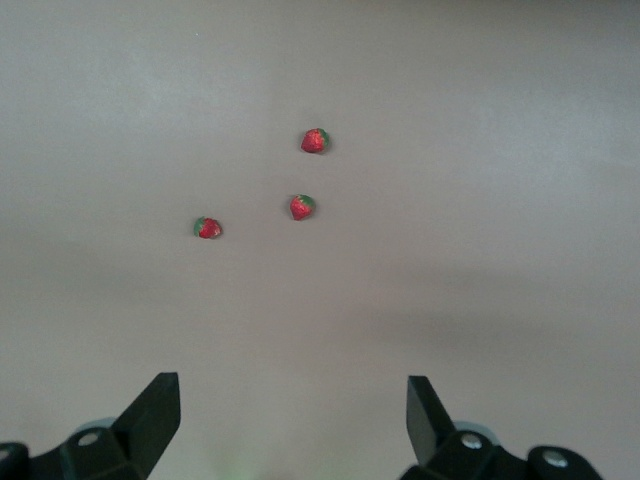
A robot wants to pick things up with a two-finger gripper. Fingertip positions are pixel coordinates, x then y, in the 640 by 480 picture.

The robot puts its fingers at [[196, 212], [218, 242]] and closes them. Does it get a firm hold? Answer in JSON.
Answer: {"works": true}

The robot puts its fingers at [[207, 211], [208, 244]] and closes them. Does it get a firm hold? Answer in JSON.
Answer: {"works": true}

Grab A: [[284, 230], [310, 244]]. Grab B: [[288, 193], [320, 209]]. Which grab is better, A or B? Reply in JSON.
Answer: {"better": "B", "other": "misses"}

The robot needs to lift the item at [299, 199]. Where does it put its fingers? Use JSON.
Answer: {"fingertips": [[285, 198], [315, 217]]}

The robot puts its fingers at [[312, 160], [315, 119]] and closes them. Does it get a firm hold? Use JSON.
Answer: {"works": true}

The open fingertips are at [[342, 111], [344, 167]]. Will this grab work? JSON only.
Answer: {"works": false, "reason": "misses"}

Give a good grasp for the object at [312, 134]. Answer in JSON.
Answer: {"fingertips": [[294, 146], [334, 134]]}

